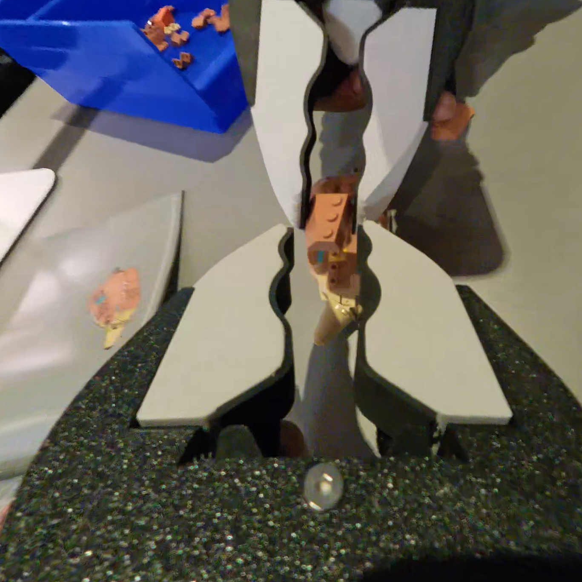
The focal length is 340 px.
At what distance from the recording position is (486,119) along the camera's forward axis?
20.2 cm

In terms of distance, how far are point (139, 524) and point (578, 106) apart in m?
0.28

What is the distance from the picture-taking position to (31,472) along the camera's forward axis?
64 millimetres

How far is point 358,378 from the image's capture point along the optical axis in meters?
0.08

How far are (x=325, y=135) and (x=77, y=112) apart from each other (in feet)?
1.10

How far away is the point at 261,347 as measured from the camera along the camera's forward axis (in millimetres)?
80

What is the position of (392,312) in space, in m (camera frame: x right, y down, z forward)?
(0.026, 0.005, 0.084)

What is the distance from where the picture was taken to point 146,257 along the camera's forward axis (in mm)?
253

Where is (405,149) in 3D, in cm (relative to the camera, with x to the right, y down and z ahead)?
(4.7, -5.8, 13.0)

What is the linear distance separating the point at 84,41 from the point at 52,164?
0.16 m

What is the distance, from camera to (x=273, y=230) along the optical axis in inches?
4.71

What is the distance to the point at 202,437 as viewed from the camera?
0.07m

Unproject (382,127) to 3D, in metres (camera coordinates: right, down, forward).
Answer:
(0.038, -0.067, 0.129)

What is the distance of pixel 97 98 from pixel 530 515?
1.504 ft

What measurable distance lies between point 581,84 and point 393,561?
277mm

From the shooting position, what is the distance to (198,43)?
0.38 metres

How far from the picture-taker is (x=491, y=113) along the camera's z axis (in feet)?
0.67

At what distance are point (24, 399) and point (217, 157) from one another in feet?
0.67
